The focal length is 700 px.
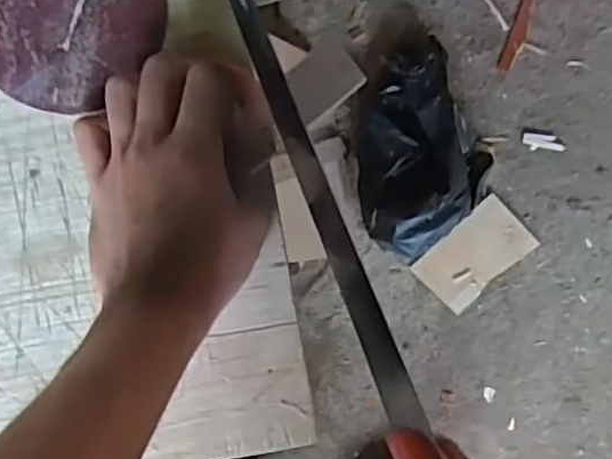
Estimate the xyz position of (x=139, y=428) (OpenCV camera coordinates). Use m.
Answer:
(-0.068, 0.082, 0.288)

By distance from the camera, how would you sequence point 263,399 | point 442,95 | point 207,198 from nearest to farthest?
point 207,198, point 263,399, point 442,95

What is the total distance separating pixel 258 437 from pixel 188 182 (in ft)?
0.474

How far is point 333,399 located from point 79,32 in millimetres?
867

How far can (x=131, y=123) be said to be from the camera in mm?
348

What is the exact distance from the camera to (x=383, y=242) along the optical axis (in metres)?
1.127

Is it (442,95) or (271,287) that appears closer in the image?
(271,287)

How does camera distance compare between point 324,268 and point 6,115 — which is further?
point 324,268

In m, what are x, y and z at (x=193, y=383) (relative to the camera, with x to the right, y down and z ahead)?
(-0.060, 0.083, 0.378)

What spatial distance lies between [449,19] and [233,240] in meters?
0.909

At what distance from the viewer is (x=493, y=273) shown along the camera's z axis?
111.9cm

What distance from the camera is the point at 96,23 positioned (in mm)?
378

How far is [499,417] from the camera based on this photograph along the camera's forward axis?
111.3 cm

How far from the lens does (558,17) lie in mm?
1125

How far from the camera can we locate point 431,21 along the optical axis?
113.2 centimetres

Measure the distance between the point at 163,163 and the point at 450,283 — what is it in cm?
85.5

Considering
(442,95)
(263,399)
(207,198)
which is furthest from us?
(442,95)

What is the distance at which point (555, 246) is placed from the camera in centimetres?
111.3

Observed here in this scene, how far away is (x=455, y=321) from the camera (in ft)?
3.696

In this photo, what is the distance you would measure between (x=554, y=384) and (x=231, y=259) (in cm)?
92.3

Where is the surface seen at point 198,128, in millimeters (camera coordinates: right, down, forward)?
(-49, -46, 331)

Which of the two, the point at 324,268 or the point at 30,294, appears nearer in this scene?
the point at 30,294

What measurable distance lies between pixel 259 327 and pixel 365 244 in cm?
77.4
